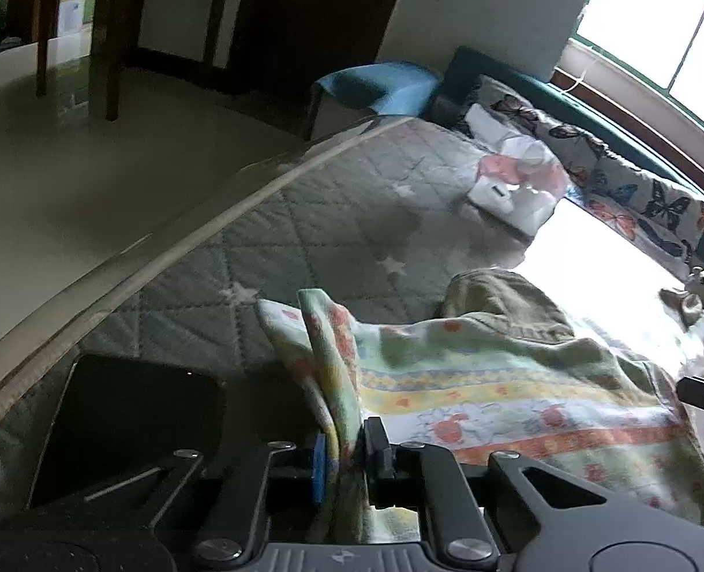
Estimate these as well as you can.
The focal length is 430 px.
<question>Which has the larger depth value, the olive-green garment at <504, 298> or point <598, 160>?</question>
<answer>point <598, 160></answer>
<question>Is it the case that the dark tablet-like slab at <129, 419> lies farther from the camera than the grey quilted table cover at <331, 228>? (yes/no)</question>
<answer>No.</answer>
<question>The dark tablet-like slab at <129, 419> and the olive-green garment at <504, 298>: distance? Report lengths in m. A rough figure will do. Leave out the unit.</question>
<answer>0.24</answer>
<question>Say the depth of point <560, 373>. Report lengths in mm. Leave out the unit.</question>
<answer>249</answer>
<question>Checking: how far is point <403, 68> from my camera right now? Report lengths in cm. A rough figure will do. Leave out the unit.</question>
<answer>148</answer>
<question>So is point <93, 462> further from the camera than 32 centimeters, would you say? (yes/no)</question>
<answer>No.</answer>
